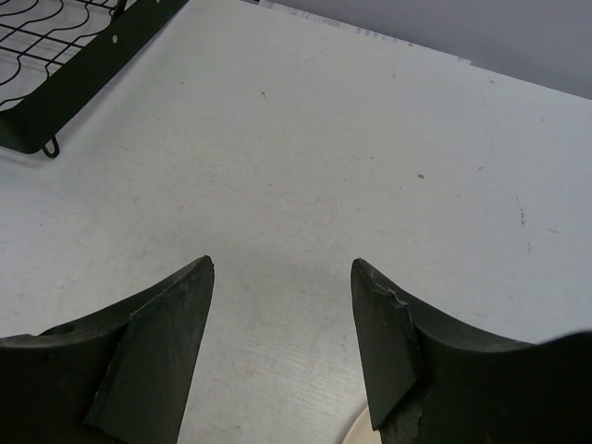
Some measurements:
(1) What distance separates the surface at column 216, row 389 from the camera?
a: 41.4 cm
b: 27.5 cm
c: 18.3 cm
Solution: b
(2) So which is further, the surface at column 575, row 119 or the surface at column 268, row 204?
a: the surface at column 575, row 119
b: the surface at column 268, row 204
Solution: a
(3) Do you think the surface at column 489, row 86 or the surface at column 179, row 388 is closer to the camera?
a: the surface at column 179, row 388
b: the surface at column 489, row 86
Solution: a
(4) How far into the scene is the surface at column 55, row 45, counting from the camera?
a: 42.7 cm
b: 27.4 cm
Solution: a
(5) What distance is there between the surface at column 489, row 86 and the surface at column 268, row 204?
a: 76.7 cm
b: 34.9 cm
Solution: b
(6) what depth is the surface at column 335, row 183 at
a: 65.0 cm
b: 37.6 cm
c: 21.7 cm
Solution: b
(7) Next, the distance between the surface at column 55, row 45 and the surface at column 335, row 183.
a: 37.3 cm
b: 21.4 cm
Solution: a
(8) Please give distance of the surface at column 179, row 388 from the surface at column 216, row 389.
a: 18.3 cm
b: 11.7 cm
Solution: a
